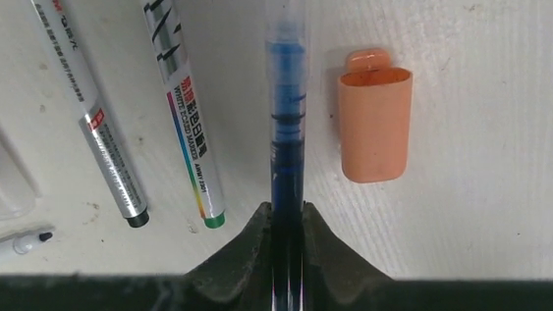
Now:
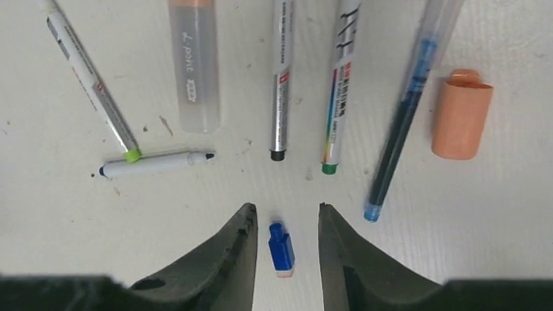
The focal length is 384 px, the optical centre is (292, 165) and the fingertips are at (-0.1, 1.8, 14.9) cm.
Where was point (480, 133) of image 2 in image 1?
[406, 140]
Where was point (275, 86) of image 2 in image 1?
[89, 135]
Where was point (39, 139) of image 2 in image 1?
out of view
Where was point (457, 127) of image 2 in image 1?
[371, 141]
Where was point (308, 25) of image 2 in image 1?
[106, 30]
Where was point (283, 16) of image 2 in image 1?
[47, 27]
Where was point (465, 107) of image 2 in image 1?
[375, 113]
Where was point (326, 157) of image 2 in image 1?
[203, 211]
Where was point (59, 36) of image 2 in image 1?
out of view
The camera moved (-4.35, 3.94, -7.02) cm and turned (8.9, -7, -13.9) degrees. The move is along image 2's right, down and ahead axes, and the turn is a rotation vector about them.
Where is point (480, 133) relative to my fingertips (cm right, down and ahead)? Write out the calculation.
Same point in image 1: (406, 140)
Lens distortion: small
With the camera's turn undone = (406, 140) rotated by (-8.9, 7, 13.9) degrees = (455, 235)
Disparity in y = 235 - 133 = 102 px
Pixels from centre = 235 - 165 = 70 px
Depth = (focal length × move down - pixels from centre × move ahead) / disparity = (384 × 3.94 - 70 × (-7.02)) / 102 = (1512.96 - (-491.4)) / 102 = 2004.36 / 102 = 19.7 cm
Right of the camera = (x - centre x) × depth / focal length = (480 - 292) × 19.7 / 384 = 9.6 cm
Down from the camera = (y - centre y) × depth / focal length = (133 - 165) × 19.7 / 384 = -1.6 cm
Offset = (right, down, depth) - fingertips = (9.6, -1.6, 19.7) - (-0.1, 1.8, 14.9) = (9.7, -3.4, 4.8) cm
Would closing now pinch that exact spot? no
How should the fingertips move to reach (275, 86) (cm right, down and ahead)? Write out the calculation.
Same point in image 1: (89, 135)
Lens distortion: small
With the camera's turn undone = (89, 135) rotated by (-8.9, 7, 13.9) degrees = (152, 155)
Disparity in x = 152 - 275 = -123 px
Pixels from centre = 152 - 292 = -140 px
Depth = (focal length × move right - pixels from centre × move ahead) / disparity = (384 × (-4.35) - (-140) × (-7.02)) / (-123) = (-1670.4 - 982.8) / (-123) = -2653.2 / (-123) = 21.6 cm
Right of the camera = (x - centre x) × depth / focal length = (275 - 292) × 21.6 / 384 = -1.0 cm
Down from the camera = (y - centre y) × depth / focal length = (86 - 165) × 21.6 / 384 = -4.4 cm
Offset = (right, down, depth) - fingertips = (-1.0, -4.4, 21.6) - (-0.1, 1.8, 14.9) = (-0.9, -6.2, 6.7) cm
Would closing now pinch that exact spot? no
